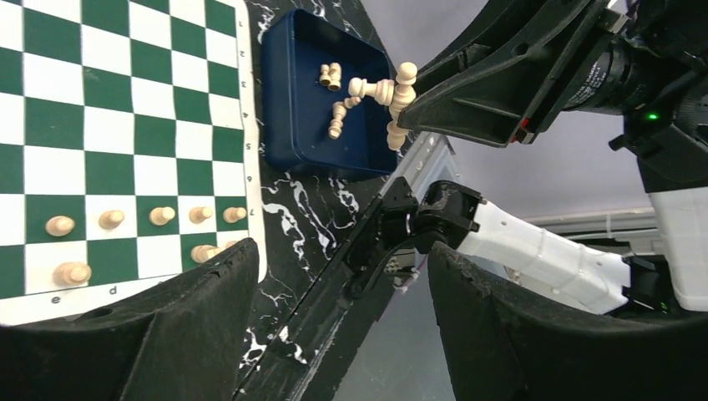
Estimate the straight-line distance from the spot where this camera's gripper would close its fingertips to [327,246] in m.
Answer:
0.330

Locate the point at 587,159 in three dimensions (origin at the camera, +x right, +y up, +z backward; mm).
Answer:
(428, 79, -638)

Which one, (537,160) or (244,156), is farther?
(537,160)

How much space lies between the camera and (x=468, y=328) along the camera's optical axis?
98 mm

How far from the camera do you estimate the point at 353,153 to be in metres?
0.534

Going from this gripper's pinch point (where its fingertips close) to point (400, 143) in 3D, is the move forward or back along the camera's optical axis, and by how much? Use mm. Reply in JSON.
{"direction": "forward", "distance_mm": 108}

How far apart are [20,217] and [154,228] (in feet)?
0.300

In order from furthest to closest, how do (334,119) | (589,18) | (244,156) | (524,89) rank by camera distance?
(334,119) > (244,156) > (524,89) > (589,18)

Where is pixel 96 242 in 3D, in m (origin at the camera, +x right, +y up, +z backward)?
(-0.205, -0.031, -0.291)

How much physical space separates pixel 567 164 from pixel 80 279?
28.82 inches

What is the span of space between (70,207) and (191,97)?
152mm

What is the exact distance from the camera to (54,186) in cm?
27.6

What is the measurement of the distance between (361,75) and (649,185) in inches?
15.70

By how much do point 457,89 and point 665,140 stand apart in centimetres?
16.9

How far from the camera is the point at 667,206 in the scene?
1.030 feet

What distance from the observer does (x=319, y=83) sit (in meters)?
0.500

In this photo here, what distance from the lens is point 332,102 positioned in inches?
20.31

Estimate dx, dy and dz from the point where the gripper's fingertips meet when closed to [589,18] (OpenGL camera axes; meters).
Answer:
(0.135, 0.119, -0.046)

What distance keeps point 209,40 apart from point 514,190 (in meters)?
0.638

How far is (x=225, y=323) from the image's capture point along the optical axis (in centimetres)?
10.8

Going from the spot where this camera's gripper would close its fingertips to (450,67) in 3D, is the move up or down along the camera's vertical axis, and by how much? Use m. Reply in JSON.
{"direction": "up", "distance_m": 0.108}

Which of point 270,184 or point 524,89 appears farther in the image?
point 270,184

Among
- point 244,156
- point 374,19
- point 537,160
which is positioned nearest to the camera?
point 244,156

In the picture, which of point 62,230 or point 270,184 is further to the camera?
point 270,184

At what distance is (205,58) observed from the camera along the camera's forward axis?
0.383 meters

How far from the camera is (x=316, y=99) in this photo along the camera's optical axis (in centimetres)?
49.2

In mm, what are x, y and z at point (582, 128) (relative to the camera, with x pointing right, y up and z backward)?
(398, 128, -606)
